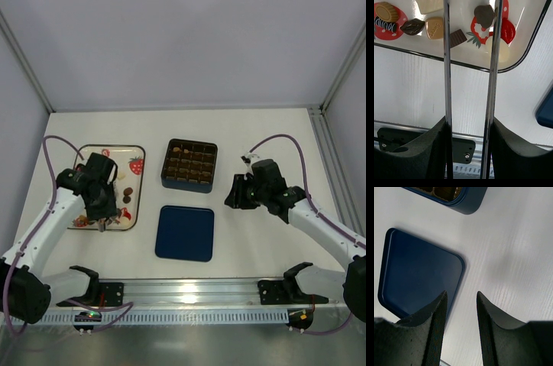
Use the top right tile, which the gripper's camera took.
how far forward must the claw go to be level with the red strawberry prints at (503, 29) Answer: 12.3 centimeters
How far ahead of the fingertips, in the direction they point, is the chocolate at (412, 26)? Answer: 12.4 centimeters
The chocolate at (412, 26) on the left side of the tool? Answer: yes
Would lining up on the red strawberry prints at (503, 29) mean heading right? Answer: yes
